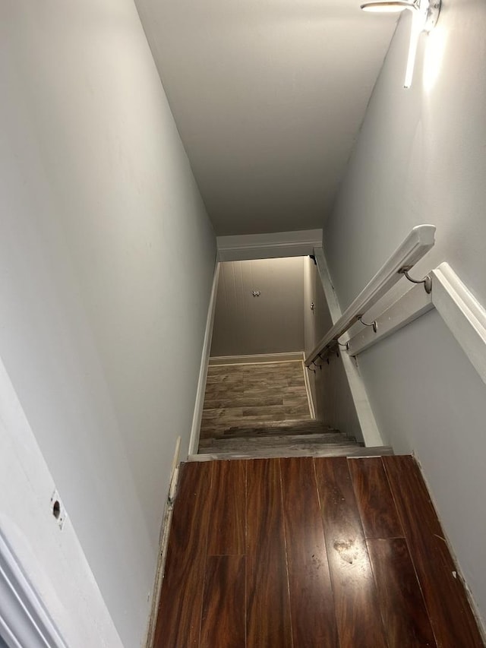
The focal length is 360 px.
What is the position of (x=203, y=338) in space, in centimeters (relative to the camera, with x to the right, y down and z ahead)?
(-28, 10, 257)

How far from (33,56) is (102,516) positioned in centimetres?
94

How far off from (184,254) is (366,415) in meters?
1.42

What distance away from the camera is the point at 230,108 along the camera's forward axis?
71.3 inches

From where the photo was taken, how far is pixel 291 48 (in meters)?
1.49

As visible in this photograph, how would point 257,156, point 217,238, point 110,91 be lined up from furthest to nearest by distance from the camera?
point 217,238, point 257,156, point 110,91

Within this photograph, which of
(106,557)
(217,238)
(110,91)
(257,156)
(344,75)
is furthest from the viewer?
(217,238)

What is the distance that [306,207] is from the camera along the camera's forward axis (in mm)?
3037

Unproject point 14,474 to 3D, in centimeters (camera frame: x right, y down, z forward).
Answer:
(-32, 21, 50)

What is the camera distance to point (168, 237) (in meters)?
1.67

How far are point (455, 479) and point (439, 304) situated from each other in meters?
0.60

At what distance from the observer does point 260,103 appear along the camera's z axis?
1.79 meters

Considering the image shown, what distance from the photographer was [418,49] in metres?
1.24

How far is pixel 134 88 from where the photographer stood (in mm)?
1261

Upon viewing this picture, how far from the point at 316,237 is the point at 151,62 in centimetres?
234

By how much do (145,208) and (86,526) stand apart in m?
1.03

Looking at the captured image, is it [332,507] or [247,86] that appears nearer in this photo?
[332,507]

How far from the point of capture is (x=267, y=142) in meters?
2.10

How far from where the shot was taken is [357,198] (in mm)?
2225

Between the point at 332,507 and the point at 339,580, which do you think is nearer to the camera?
the point at 339,580

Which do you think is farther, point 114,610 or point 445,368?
point 445,368

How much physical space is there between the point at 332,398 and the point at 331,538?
1958 mm

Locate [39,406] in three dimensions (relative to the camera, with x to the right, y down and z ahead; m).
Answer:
(-0.34, 0.14, 0.59)
